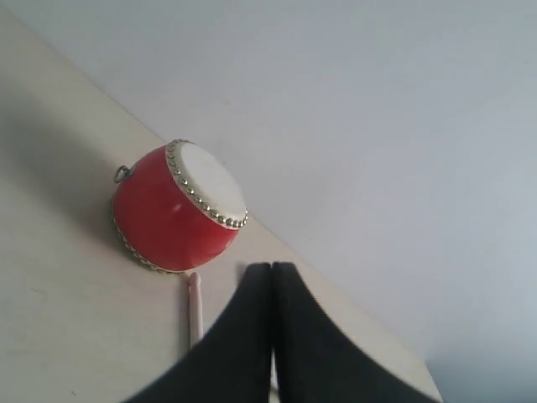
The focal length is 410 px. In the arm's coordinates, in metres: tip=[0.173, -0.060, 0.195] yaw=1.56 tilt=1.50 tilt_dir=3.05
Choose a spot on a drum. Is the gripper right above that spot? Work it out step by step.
Drum: pixel (172, 211)
Going straight down, the gripper lands: below the picture
Gap right in the picture ≈ 0.033 m
Gap up in the picture ≈ 0.254 m
Picture right, in the arm's axes = (cos(yaw), sin(yaw)) = (cos(1.56), sin(1.56)) = (0.011, 1.000)
Picture up, in the arm's axes = (-sin(yaw), cos(yaw)) = (-1.000, 0.011)
Move = gap right · picture right + gap up · picture up = 0.033 · (0.011, 1.000) + 0.254 · (-1.000, 0.011) = (-0.254, 0.036) m
Goal = tip + move = (0.173, -0.060) + (-0.254, 0.036) = (-0.081, -0.024) m
Distance to move = √((-0.254)² + 0.036²) = 0.257 m
Lined up (within 0.02 m)? 0.257 ≥ 0.02, so no
